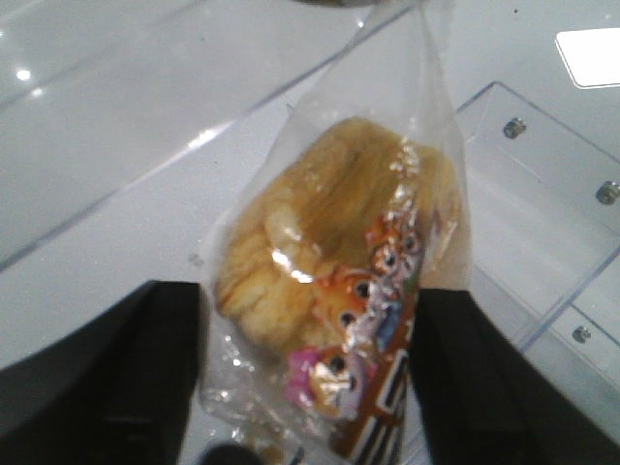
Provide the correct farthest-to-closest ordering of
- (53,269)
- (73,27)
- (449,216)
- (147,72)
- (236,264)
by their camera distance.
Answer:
(73,27) > (147,72) > (53,269) > (449,216) > (236,264)

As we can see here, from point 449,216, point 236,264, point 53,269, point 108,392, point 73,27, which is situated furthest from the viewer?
point 73,27

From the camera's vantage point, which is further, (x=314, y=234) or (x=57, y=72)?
(x=57, y=72)

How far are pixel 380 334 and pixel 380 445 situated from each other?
0.074ft

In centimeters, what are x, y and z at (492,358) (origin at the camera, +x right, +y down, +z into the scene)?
(3.3, 2.7, 8.7)

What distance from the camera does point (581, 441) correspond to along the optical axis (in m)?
0.068

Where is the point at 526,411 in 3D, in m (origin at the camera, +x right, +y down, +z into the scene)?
(0.034, 0.031, 0.075)

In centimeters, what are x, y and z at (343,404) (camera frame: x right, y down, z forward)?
(0.6, 3.8, 9.5)

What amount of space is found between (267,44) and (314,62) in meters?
0.048

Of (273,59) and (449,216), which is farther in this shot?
(273,59)

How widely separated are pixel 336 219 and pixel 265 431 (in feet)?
0.166

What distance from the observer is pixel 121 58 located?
0.413 metres

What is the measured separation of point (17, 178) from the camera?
13.76 inches

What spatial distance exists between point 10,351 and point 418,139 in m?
0.261

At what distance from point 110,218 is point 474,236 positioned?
9.57 inches

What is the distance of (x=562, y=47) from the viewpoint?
39.6 cm

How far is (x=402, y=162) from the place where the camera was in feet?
0.381

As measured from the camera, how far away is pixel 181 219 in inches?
12.73

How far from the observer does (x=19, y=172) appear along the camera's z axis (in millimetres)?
352

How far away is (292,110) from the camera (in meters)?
0.371

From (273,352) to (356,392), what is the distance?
0.019 m

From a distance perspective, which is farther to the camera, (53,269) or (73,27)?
(73,27)

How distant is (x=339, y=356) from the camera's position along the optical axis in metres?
0.095
